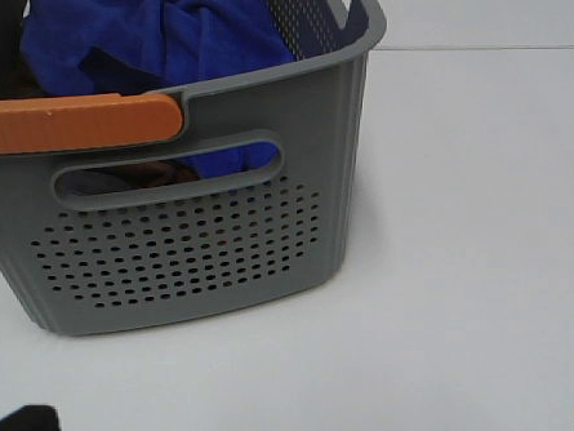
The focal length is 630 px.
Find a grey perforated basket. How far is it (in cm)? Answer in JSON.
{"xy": [181, 247], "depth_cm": 38.6}
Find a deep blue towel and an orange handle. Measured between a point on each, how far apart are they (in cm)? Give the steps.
Deep blue towel: at (167, 41), depth ≈ 54.6 cm
Orange handle: at (36, 124), depth ≈ 29.1 cm
Offset in the image plane ≈ 13.3 cm
Depth offset = 54.6 − 29.1 = 25.5 cm
Distance = √(offset in the image plane² + depth offset²) = √(13.3² + 25.5²) = 28.8 cm
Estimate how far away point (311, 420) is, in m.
0.401
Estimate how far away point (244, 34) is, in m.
0.558
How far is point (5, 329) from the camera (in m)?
0.447
